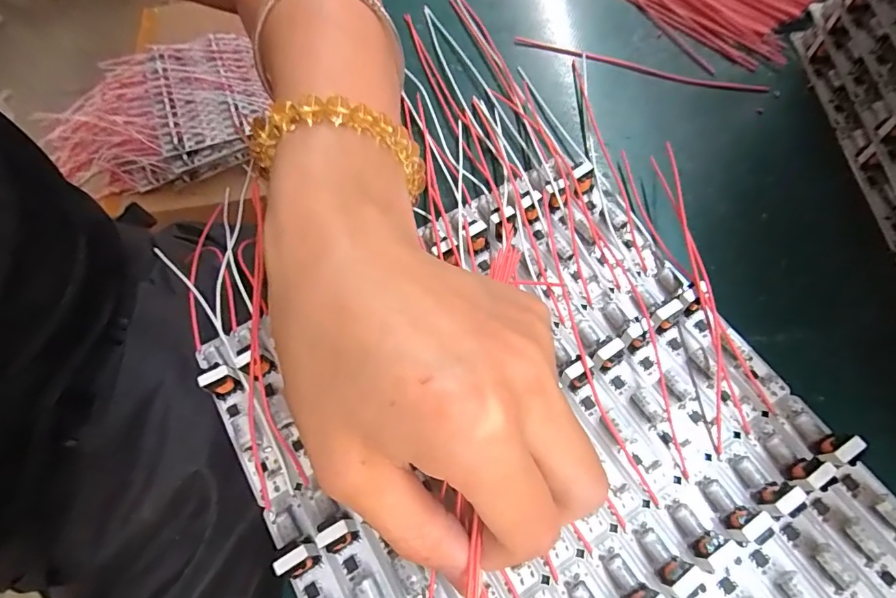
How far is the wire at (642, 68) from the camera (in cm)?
25.2
